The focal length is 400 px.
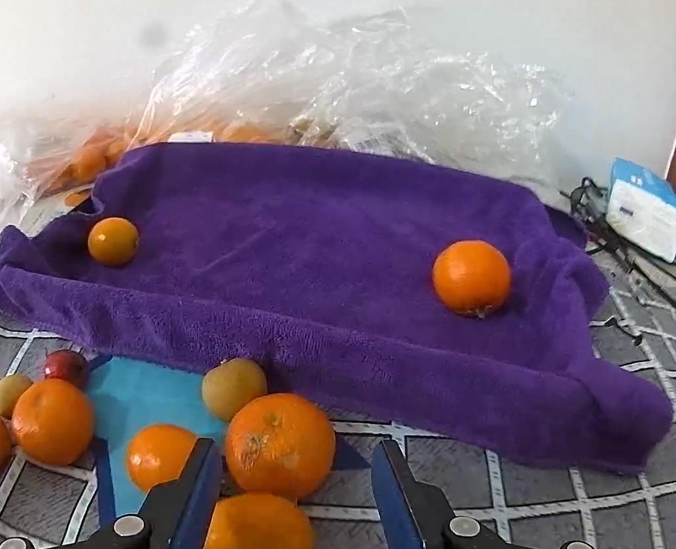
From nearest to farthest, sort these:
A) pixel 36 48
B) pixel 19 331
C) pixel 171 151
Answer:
1. pixel 19 331
2. pixel 171 151
3. pixel 36 48

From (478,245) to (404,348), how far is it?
84 millimetres

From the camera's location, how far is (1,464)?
0.397 ft

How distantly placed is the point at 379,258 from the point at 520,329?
0.321ft

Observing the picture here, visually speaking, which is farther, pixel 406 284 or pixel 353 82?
pixel 353 82

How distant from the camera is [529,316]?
219 millimetres

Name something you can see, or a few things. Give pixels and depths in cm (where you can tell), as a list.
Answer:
- small box (646, 216)
- towel (322, 268): 24.4 cm

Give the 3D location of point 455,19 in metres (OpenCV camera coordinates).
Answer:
(0.137, -0.293, 0.376)

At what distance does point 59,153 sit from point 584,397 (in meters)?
0.45

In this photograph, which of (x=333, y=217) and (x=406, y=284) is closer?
(x=406, y=284)

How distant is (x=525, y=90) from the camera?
31.6 centimetres

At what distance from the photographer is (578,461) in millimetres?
146

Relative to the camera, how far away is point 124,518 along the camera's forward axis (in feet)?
0.21

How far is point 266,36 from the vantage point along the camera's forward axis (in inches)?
14.14

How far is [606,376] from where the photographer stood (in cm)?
14.3

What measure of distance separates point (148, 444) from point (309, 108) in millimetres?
360

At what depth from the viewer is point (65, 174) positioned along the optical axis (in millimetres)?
357

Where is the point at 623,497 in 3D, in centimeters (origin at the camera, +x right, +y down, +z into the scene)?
(13.8, 9.3, 13.1)
